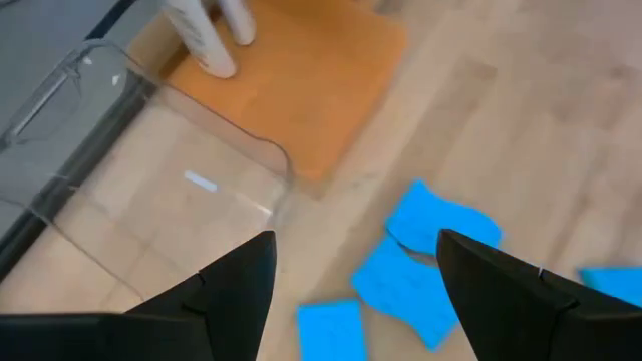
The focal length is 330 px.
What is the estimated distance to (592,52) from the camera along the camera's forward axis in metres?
0.389

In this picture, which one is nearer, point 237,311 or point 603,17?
point 237,311

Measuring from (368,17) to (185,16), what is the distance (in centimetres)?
18.7

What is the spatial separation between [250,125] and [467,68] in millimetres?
272

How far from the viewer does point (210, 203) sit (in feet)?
1.211

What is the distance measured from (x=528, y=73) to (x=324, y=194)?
285 mm

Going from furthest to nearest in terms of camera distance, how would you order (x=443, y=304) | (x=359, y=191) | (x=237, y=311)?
1. (x=359, y=191)
2. (x=443, y=304)
3. (x=237, y=311)

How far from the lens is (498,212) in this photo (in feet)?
1.152

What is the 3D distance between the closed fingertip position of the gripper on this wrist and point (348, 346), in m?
0.248

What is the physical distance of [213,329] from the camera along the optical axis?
61mm

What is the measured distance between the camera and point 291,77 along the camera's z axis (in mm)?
401

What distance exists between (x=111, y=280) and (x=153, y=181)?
0.385ft

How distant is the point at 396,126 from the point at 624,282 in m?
0.271

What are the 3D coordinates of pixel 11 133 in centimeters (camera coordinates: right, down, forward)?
(-31.4, -5.0, 32.4)

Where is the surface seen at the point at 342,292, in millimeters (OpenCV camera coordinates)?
(20, 114, 341)

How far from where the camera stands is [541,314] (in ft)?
0.201

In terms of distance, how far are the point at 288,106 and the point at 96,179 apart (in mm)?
244

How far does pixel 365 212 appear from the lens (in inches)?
14.14

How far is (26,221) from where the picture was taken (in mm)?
367

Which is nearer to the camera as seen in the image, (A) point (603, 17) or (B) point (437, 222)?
(B) point (437, 222)

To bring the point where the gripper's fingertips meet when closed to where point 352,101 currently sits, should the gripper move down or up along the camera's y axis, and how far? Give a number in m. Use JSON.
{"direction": "up", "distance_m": 0.118}

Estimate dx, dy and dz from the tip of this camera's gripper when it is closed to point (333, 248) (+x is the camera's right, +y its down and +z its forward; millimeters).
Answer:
(1, 50, 242)

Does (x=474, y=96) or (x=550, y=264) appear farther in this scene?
(x=474, y=96)

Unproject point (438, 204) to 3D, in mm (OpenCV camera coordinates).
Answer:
(123, 22, 346)

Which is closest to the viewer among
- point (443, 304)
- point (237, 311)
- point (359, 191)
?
point (237, 311)

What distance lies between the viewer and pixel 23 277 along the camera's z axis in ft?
1.165

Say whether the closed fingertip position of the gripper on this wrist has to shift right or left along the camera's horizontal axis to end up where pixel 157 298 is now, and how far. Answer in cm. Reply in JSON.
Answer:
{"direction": "left", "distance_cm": 4.3}
